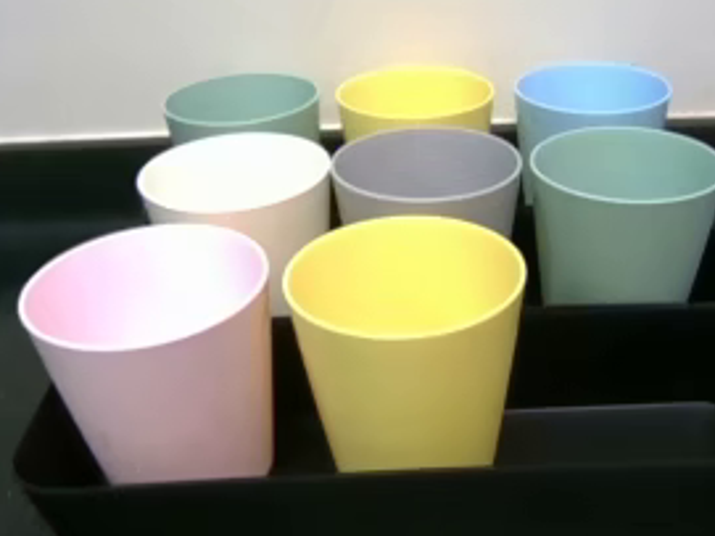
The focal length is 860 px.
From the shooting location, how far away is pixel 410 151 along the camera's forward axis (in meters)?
0.38

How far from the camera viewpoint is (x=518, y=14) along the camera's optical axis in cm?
48.8

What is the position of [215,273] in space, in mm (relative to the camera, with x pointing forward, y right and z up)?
(308, -49, -3)

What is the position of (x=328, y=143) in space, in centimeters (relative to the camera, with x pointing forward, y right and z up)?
(50.4, -1.5, 7.0)

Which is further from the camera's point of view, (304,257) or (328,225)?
(328,225)

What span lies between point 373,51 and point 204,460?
0.30 meters

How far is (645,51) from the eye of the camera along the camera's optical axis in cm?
48.9

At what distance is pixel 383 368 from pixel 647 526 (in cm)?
10.4

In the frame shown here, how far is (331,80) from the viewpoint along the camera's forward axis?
0.52m

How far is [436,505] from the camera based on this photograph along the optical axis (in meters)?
0.27

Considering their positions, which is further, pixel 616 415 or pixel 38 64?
pixel 38 64

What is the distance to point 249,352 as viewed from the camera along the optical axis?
0.28 m

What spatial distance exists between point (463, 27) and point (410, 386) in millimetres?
296

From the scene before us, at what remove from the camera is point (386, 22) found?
1.629 ft

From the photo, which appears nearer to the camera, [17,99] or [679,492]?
[679,492]

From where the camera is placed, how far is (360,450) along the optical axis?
0.28 metres

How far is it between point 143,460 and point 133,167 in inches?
11.18

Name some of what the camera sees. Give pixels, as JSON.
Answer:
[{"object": "tray", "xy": [676, 466]}]
